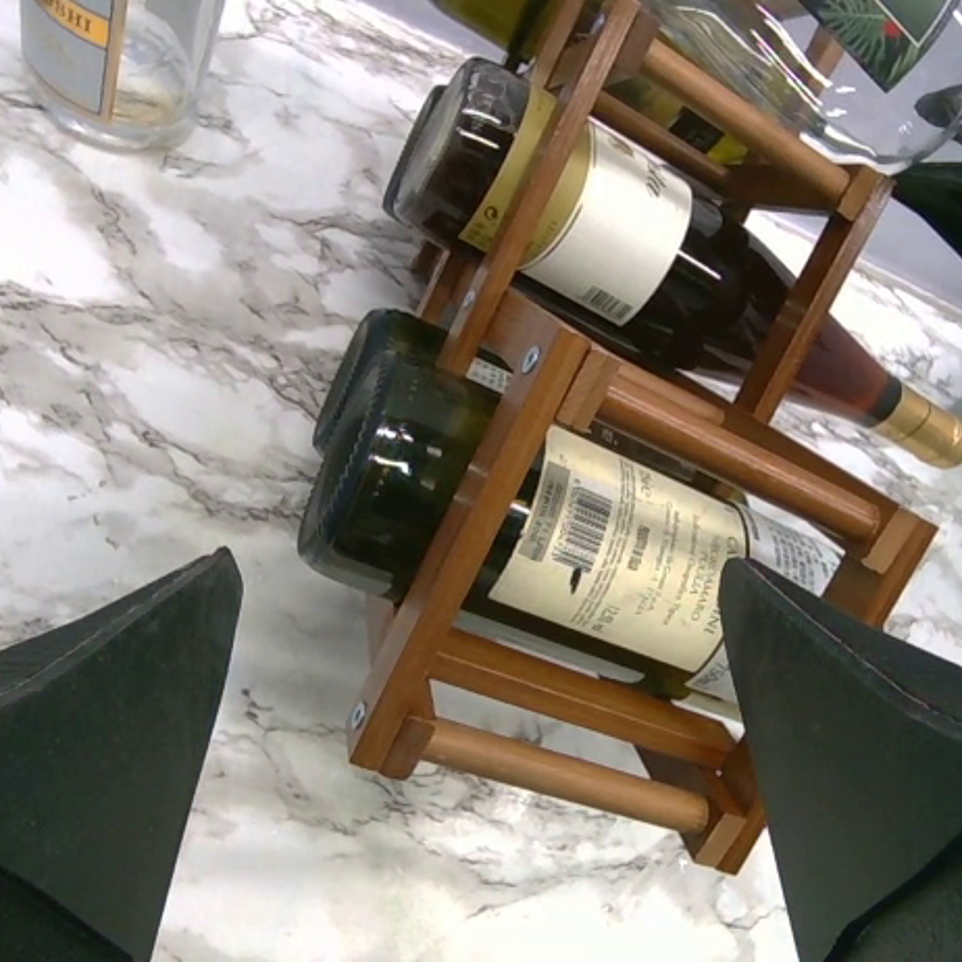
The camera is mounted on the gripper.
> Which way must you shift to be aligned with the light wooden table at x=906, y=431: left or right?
No light wooden table in view.
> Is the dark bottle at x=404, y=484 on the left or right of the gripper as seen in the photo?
Left.
